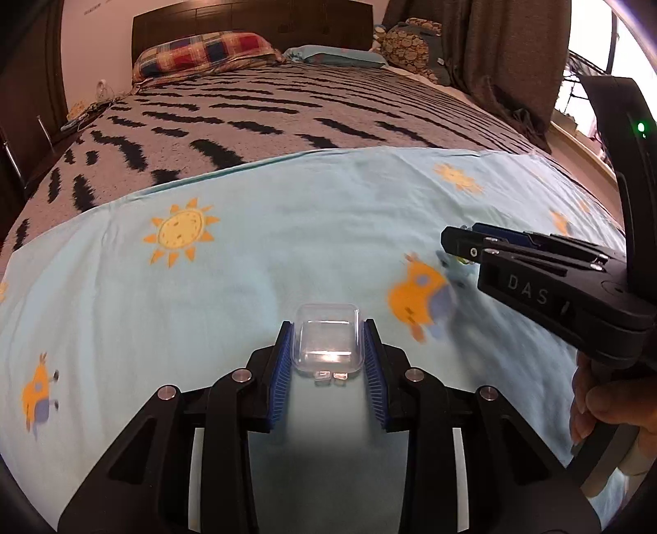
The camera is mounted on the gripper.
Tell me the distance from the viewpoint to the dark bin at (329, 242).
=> I can't see the dark bin here.
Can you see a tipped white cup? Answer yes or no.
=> no
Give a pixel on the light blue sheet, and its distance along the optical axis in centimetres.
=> (246, 287), 14.5 cm
